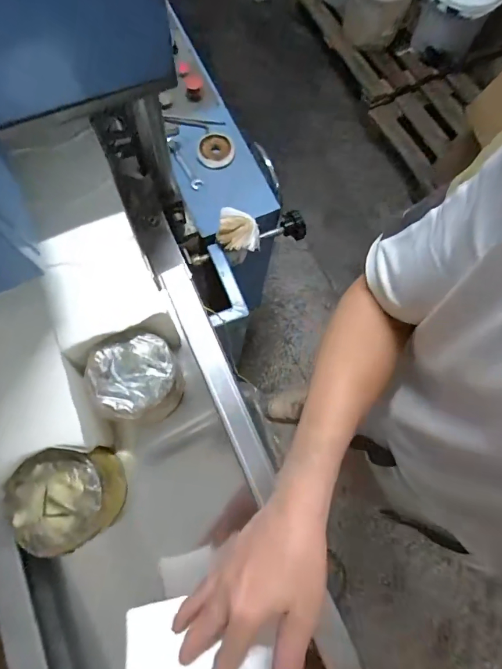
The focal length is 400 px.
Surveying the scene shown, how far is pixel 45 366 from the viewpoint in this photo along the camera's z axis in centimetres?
40.9

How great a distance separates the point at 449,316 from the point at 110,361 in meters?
0.324

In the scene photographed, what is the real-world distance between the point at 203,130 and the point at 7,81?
0.487 meters

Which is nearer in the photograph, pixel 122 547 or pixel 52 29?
pixel 52 29

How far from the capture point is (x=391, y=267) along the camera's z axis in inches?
14.25

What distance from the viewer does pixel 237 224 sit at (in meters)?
0.710

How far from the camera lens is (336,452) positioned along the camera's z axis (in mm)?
347

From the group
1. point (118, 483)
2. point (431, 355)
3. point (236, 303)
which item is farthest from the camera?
point (236, 303)

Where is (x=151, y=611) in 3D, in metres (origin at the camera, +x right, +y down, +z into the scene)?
(-0.095, 0.260, 0.395)

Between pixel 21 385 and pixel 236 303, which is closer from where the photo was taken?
pixel 21 385

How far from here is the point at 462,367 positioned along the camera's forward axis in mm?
315

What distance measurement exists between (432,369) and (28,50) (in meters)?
0.450

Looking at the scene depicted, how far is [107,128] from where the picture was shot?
536 mm

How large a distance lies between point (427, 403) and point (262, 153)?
2.277 feet

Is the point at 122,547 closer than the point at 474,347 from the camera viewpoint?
No

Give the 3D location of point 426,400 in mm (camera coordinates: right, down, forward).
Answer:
(160, 60, 382)

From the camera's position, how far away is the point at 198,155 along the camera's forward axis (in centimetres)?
76.8

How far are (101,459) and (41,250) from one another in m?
0.236

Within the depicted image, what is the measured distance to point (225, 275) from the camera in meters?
0.733

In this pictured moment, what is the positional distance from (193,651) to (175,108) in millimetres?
842

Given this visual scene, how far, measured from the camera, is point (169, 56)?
38.3 cm

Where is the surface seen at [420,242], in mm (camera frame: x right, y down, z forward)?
(137, -76, 330)

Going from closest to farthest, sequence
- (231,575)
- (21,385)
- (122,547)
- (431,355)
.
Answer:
1. (231,575)
2. (431,355)
3. (21,385)
4. (122,547)
